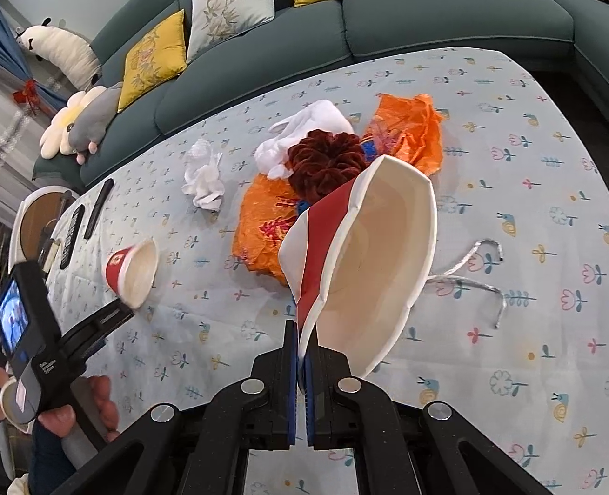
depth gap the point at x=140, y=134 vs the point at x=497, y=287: 75 cm
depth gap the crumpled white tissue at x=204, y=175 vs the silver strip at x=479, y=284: 14 cm
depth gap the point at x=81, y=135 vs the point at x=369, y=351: 83 cm
